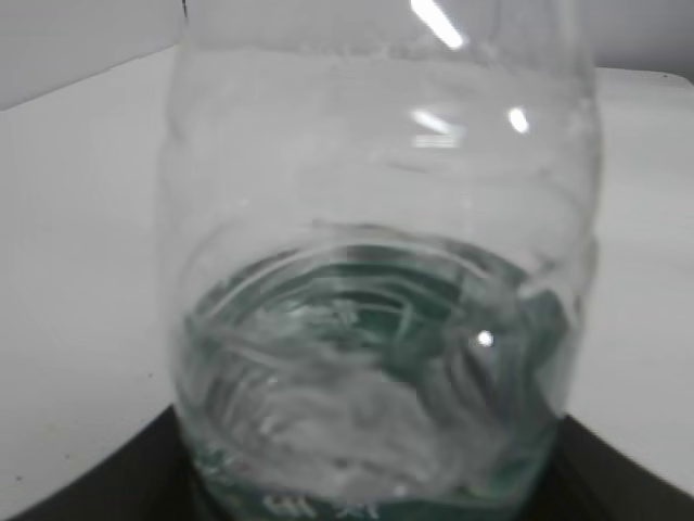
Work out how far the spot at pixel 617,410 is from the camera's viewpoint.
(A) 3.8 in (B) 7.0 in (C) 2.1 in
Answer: B
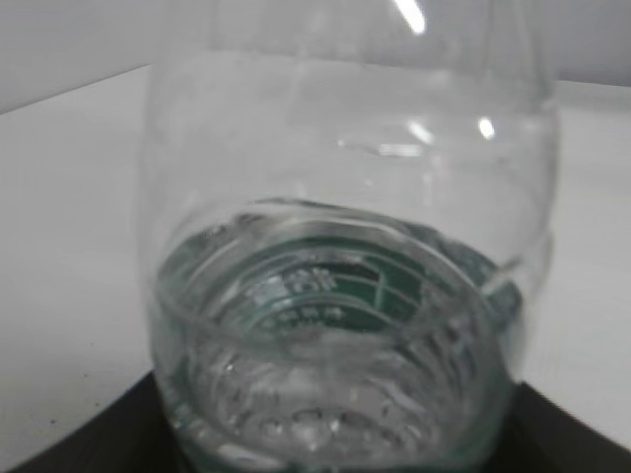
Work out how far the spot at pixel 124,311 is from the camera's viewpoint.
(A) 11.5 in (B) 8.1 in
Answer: B
